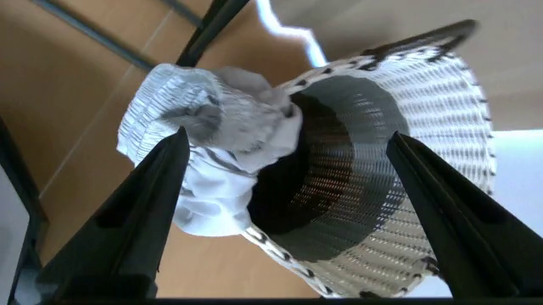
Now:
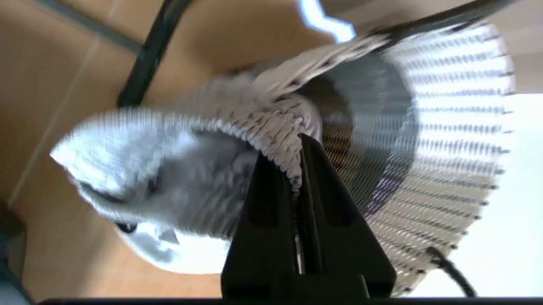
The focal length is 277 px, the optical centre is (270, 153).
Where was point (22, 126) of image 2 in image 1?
[57, 137]
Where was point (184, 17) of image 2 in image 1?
[205, 54]
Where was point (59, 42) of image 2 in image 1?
[99, 69]
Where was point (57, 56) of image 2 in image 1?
[96, 79]
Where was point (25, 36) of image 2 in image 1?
[73, 62]
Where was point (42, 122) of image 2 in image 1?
[75, 135]
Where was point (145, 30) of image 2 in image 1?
[171, 62]
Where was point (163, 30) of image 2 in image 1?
[186, 63]
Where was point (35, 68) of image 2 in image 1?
[76, 88]
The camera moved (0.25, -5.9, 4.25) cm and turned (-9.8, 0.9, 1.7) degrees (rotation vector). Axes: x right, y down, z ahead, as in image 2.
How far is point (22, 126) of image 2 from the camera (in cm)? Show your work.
In image 1: (57, 137)
Lens distortion: too large to triangulate
Depth: about 45.3 cm
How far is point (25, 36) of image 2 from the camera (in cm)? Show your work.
In image 1: (73, 62)
Lens distortion: too large to triangulate
Depth: about 43.1 cm
